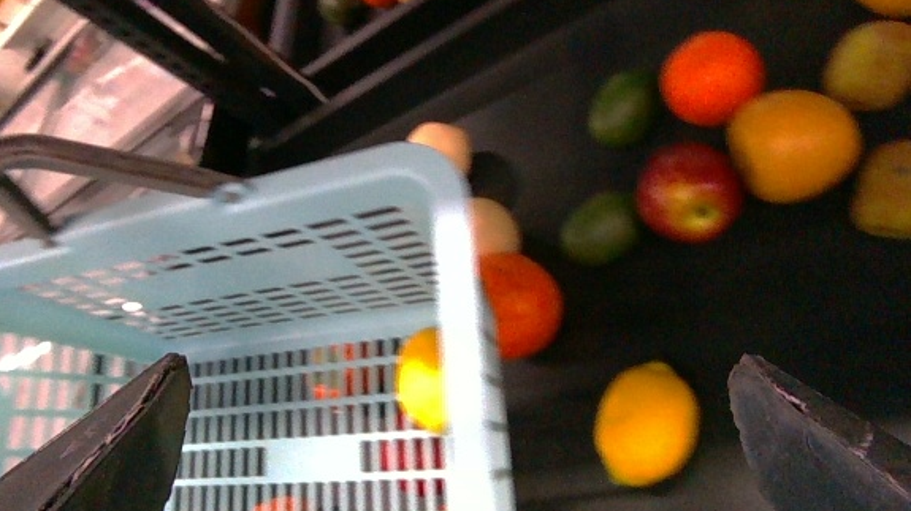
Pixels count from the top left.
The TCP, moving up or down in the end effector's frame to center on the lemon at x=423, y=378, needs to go 0.239 m down.
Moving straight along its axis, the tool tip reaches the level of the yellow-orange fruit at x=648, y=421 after 0.249 m.
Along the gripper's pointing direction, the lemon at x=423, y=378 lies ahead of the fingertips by 0.261 m.
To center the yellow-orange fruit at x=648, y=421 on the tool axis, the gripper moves 0.166 m right and 0.269 m down.
